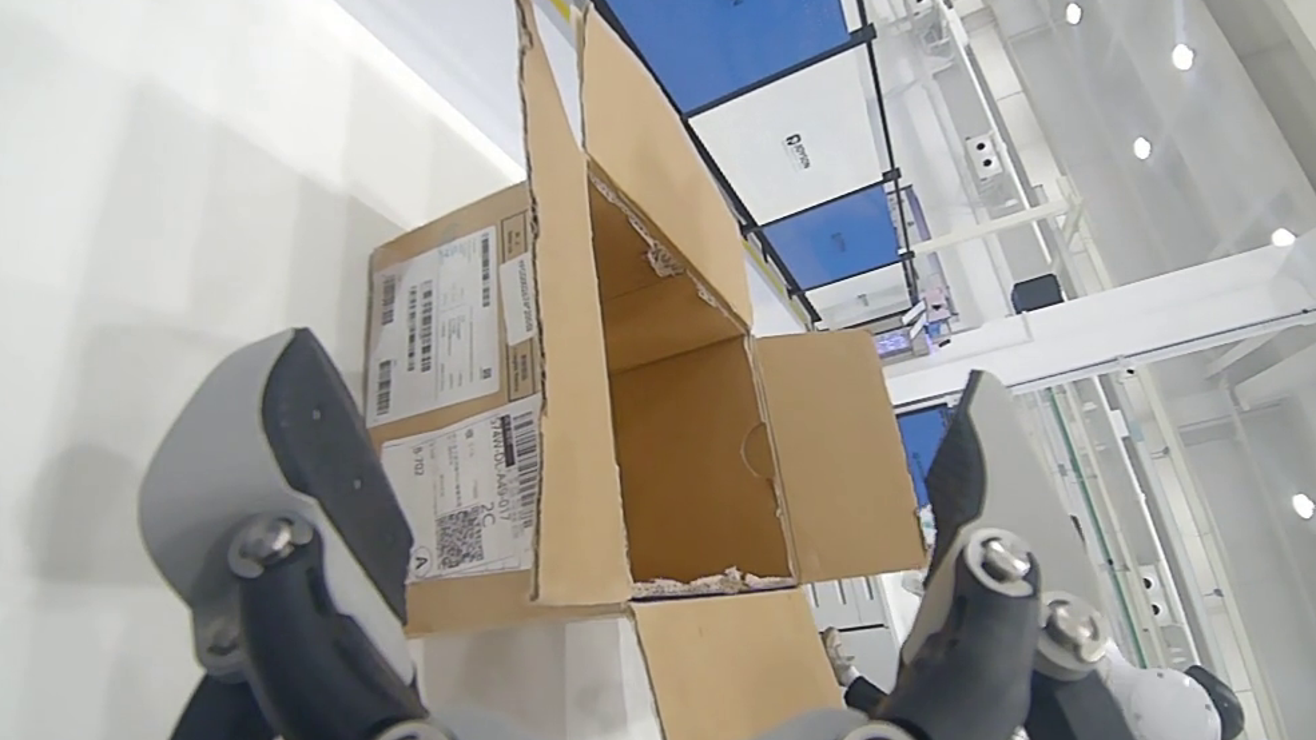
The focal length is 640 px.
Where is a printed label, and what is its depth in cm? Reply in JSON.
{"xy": [464, 485], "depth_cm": 31.9}
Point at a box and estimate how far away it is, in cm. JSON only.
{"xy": [583, 421], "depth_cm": 25.1}
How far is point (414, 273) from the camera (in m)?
0.380
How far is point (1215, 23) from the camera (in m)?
4.353
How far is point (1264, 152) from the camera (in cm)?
422.9
